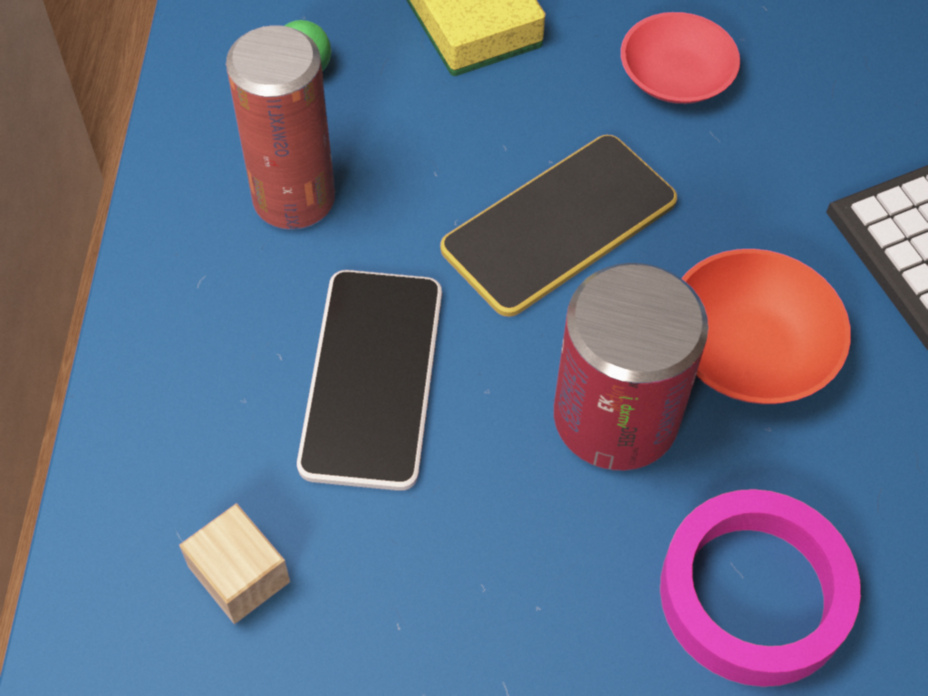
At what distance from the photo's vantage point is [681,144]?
920mm

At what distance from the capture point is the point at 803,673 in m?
0.72

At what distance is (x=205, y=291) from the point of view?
85.5 centimetres

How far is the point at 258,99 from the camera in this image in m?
0.77

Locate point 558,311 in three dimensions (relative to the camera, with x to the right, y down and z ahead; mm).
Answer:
(58, -23, 851)

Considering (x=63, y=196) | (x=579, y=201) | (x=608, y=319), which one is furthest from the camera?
(x=63, y=196)

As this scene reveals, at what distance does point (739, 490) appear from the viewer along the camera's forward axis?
763 mm

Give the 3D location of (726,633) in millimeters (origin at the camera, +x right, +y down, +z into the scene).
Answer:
(137, 149, 721)

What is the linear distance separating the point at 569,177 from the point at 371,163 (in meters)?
0.13

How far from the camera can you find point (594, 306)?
2.369ft

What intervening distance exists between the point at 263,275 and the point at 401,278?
87 mm

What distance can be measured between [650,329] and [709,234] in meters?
0.19

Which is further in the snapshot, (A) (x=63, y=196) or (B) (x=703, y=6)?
(A) (x=63, y=196)

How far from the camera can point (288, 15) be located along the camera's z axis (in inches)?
38.41

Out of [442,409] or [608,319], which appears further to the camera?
[442,409]

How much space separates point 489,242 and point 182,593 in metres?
0.28

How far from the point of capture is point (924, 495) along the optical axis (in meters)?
0.79
